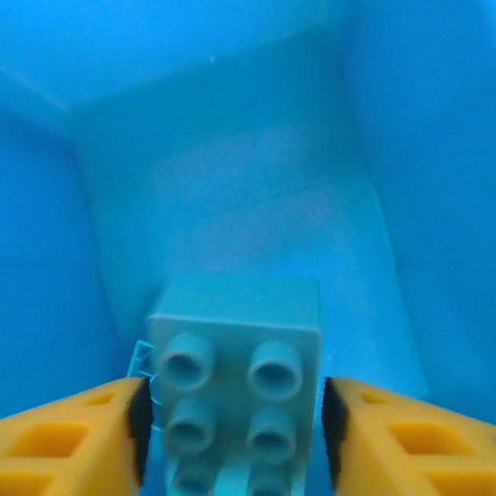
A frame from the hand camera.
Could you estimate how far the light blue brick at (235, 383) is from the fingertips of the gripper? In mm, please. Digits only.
12
